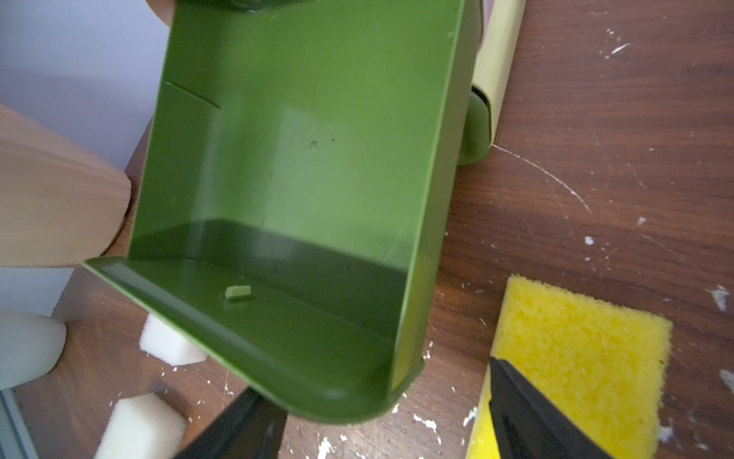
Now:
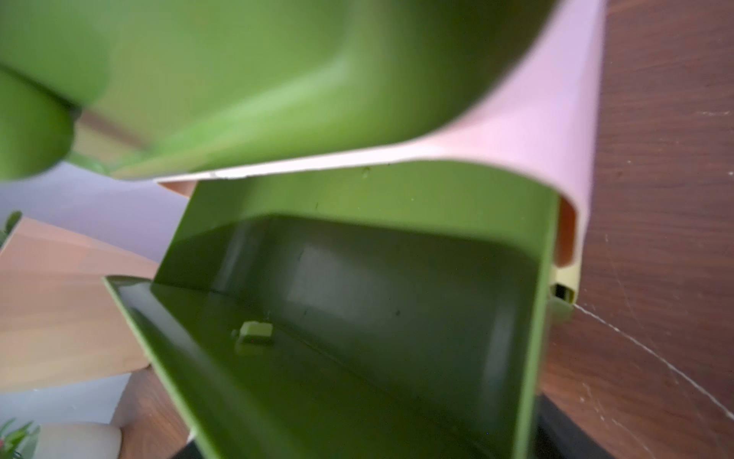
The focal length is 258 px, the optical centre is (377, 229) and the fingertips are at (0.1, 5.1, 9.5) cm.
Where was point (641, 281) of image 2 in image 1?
[537, 125]
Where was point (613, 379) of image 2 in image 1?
[511, 186]
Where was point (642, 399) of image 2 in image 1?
[526, 194]
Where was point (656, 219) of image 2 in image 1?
[552, 85]
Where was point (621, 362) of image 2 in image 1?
[517, 176]
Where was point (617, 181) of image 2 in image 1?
[533, 60]
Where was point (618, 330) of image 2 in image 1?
[519, 156]
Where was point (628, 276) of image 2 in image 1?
[530, 122]
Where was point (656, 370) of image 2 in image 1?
[537, 176]
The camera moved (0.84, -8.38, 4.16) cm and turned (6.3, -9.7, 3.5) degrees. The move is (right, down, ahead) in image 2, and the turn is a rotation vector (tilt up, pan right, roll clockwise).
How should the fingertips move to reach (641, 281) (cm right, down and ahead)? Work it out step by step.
In image 1: (537, 125)
Lens distortion: small, but non-square pixels can throw off triangulation
Estimated depth ≈ 13.0 cm
Right of the camera ≈ 13.4 cm
Down from the camera ≈ 2.4 cm
Offset = (right, down, depth) - fingertips = (13.4, 2.4, 13.0) - (0.1, 5.1, 9.5) = (13.3, -2.7, 3.5) cm
Would closing now pinch that exact spot? no
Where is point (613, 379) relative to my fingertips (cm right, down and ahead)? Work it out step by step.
In image 1: (511, 186)
Lens distortion: small
Corrected for the turn = (511, 186) rotated by (-6.3, 9.7, -3.5) degrees = (567, 201)
Disparity in y = 201 - 379 = -178 px
Pixels from centre = 201 - 229 = -28 px
Depth = (focal length · move down - pixels from centre · move ahead) / disparity = (258 · (-8.38) - (-28) · 4.16) / (-178) = (-2162.04 - (-116.48)) / (-178) = -2045.56 / (-178) = 11.5 cm
Right of the camera ≈ 10.6 cm
Down from the camera ≈ 6.3 cm
Offset = (right, down, depth) - fingertips = (10.6, 6.3, 11.5) - (0.1, 5.1, 9.5) = (10.5, 1.2, 2.0) cm
Would closing now pinch that exact spot? no
